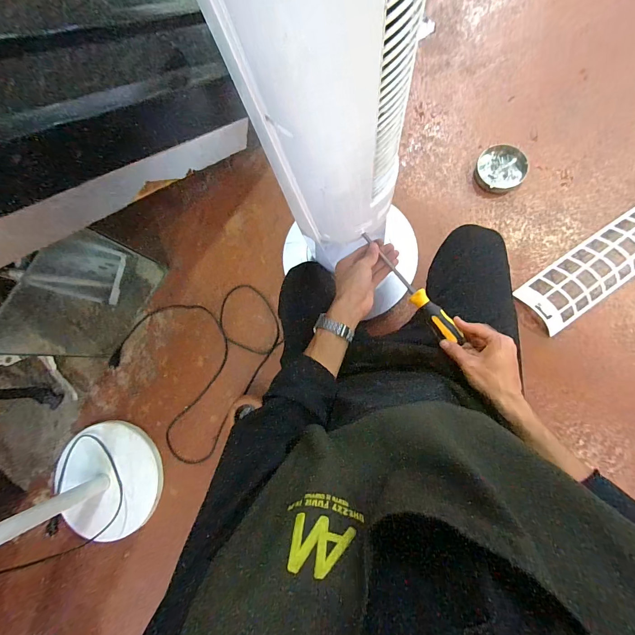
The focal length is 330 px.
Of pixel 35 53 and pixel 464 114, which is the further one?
pixel 464 114

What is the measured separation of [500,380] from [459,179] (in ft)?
2.08

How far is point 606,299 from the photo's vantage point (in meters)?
0.77

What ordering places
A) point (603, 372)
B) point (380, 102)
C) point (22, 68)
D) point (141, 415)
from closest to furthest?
point (380, 102) → point (22, 68) → point (603, 372) → point (141, 415)

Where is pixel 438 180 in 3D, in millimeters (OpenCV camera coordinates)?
(322, -365, 870)

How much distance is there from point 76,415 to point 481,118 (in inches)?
54.33

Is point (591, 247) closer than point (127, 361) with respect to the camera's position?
Yes

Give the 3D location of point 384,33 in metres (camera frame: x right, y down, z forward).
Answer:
(0.045, -0.193, 0.222)

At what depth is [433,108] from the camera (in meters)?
0.89

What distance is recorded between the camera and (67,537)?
0.90 meters

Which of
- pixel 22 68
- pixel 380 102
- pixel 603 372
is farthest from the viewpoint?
pixel 603 372

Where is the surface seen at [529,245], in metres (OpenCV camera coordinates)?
(0.528, -0.179, 0.812)

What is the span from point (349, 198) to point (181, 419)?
73.4 centimetres

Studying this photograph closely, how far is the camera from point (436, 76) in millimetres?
898

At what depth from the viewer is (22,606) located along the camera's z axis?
89.2 centimetres

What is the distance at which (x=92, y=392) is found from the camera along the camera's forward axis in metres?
0.90

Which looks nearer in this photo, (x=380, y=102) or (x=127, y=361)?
(x=380, y=102)

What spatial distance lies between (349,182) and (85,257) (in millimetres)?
695

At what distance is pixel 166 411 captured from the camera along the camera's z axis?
34.23 inches

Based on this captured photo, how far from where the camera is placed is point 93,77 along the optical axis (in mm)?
535

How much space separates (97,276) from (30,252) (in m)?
0.16

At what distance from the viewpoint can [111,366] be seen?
2.970ft

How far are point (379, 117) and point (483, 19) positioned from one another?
0.97 meters
